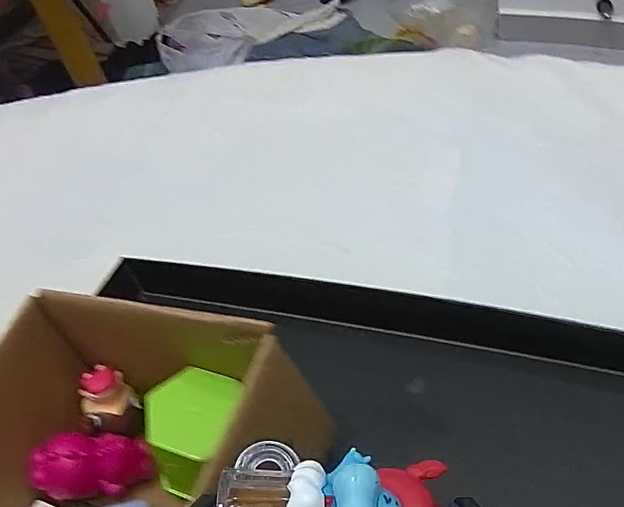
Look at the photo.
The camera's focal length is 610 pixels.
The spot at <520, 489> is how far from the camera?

0.265 meters.

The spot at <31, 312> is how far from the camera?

0.301 meters.

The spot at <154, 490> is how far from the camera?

0.299 meters.

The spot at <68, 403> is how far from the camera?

0.324 meters.

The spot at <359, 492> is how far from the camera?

0.120 meters.

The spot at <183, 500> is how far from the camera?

0.291 meters.

